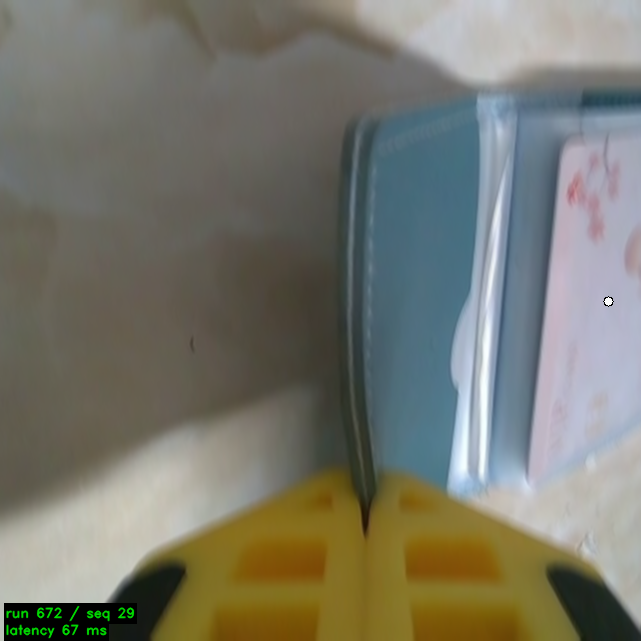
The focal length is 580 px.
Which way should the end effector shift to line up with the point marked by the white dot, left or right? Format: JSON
{"value": "right"}
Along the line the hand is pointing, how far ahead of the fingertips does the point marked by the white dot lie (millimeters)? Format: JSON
{"value_mm": 60}
